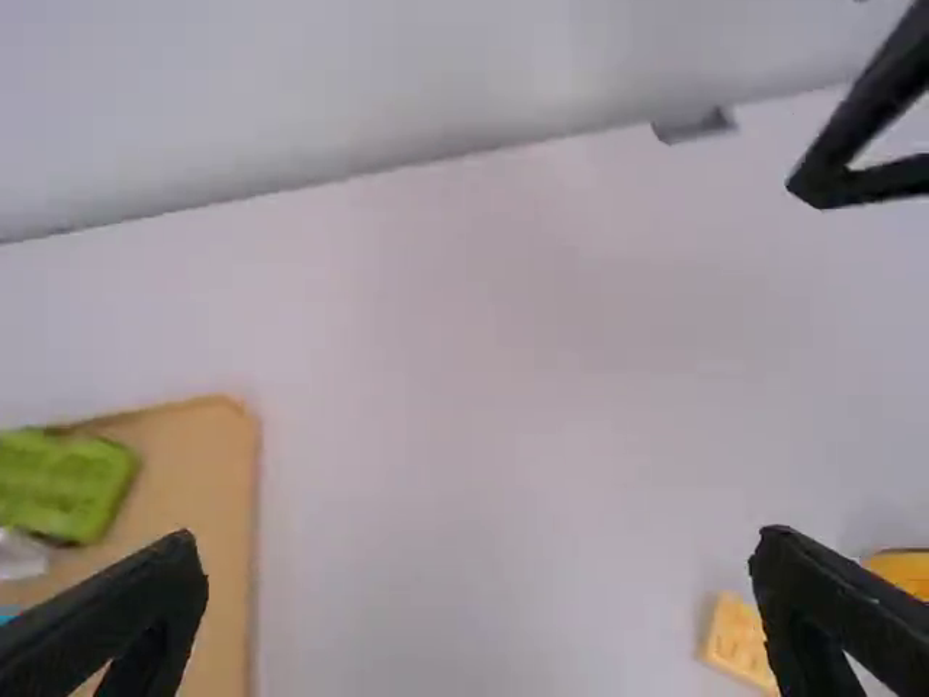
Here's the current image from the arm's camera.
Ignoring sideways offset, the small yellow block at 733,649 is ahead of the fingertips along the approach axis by 10.6 cm.
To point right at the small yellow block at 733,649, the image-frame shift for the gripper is down.
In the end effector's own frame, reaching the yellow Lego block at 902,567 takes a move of 20.2 cm right, 13.6 cm down and 12.5 cm forward.
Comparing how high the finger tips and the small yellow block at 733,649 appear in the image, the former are higher.
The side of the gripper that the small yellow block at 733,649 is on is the right.
